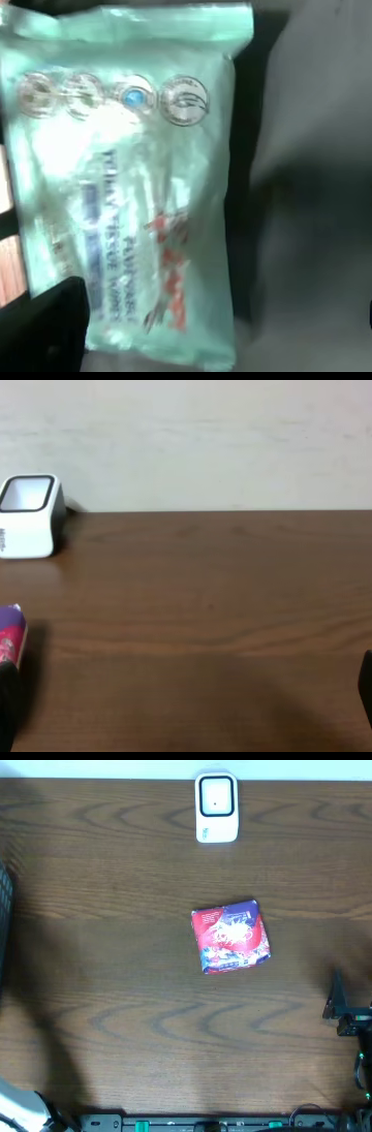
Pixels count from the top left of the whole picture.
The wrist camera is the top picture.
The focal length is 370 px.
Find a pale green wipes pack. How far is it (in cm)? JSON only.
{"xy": [128, 168], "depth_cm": 10.6}
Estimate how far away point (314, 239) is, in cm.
13.4
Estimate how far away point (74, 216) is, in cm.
11.2
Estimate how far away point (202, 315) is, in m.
0.12
